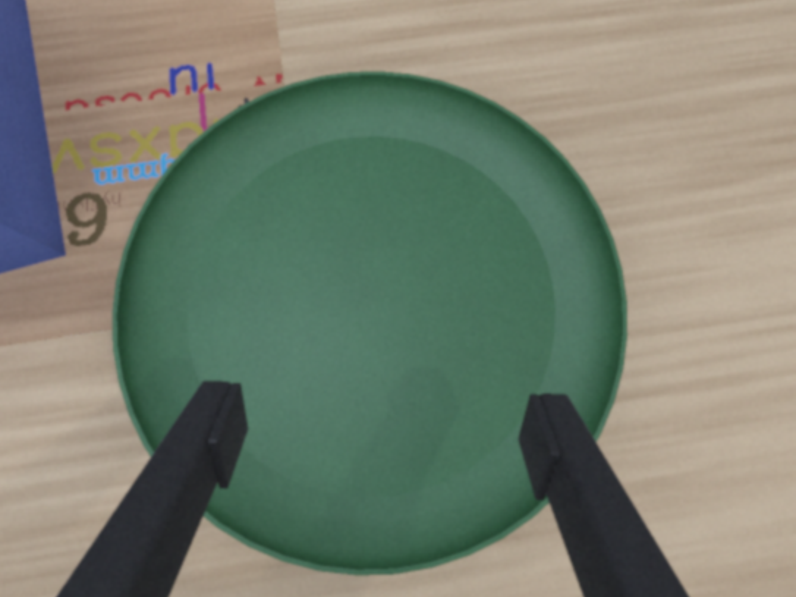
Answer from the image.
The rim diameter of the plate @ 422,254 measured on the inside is 0.165 m.
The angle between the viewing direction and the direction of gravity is 13°.
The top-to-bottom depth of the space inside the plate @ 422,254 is 0.013 m.
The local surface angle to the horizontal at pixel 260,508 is 26°.
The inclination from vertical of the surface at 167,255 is 67°.
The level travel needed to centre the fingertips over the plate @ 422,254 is 0.038 m.
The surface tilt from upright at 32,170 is 0°.
